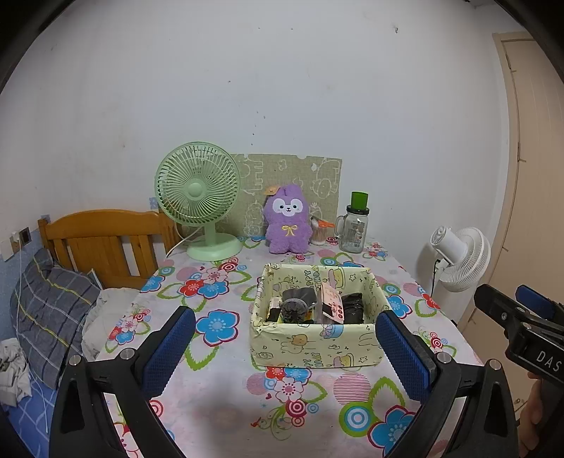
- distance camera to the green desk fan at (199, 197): 47.8cm.
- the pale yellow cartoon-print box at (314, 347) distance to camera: 26.3cm.
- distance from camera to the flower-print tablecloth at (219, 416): 21.1cm.
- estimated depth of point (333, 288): 39.1cm.
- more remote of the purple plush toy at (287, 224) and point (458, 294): Point (458, 294).
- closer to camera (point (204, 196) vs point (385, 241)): Point (204, 196).
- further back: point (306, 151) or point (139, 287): Point (139, 287).
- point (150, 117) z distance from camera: 55.7cm.
